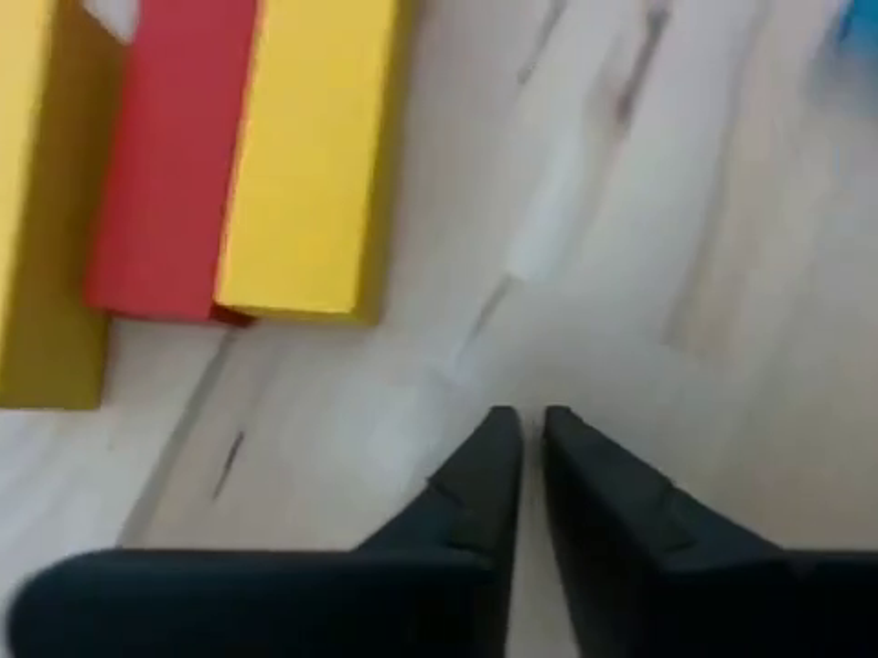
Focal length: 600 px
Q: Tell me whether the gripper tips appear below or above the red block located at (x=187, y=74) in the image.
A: below
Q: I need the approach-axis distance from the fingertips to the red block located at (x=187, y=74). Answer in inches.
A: 0.4
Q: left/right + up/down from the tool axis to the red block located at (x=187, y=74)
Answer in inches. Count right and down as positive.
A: [-2.3, -2.5]
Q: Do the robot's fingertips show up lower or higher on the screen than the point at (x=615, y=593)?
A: higher
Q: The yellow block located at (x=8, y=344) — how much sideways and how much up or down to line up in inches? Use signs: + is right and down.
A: [-3.2, -0.9]
